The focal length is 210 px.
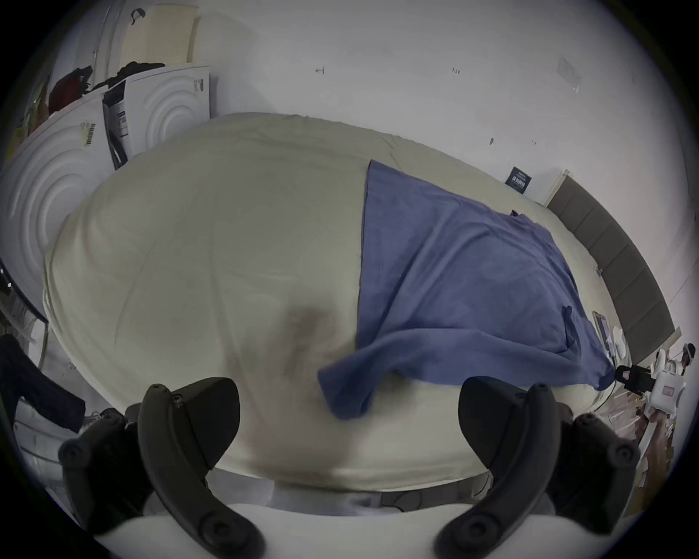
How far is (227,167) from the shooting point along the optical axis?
1.034ft

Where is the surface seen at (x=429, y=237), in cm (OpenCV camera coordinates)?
(10.8, -5.9, 26.6)

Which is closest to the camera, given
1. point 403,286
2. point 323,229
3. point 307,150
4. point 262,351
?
point 262,351

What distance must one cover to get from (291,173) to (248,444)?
0.381m

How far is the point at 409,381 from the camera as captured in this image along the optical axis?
0.525ft

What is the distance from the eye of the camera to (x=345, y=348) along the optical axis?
0.555 feet

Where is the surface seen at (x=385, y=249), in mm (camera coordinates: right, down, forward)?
(43, -37, 244)

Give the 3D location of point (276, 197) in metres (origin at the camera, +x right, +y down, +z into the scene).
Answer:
(-0.107, -0.121, 0.274)

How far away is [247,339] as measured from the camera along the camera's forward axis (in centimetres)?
15.7

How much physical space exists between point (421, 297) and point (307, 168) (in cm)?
30.7

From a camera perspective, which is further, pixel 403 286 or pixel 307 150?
pixel 307 150

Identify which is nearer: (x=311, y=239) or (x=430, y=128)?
(x=311, y=239)

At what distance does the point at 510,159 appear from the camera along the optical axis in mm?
826

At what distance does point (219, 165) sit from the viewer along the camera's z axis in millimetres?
318

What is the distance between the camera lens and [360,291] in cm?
20.4

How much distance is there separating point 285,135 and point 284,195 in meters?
0.359

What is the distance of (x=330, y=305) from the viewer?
7.49 inches

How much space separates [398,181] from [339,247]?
22.7 centimetres

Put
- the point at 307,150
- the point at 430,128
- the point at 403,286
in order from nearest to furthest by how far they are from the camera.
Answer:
the point at 403,286 → the point at 307,150 → the point at 430,128

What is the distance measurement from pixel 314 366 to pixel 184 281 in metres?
0.161

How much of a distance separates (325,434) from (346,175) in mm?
383

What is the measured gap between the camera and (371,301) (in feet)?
0.651

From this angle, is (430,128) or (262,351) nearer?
(262,351)
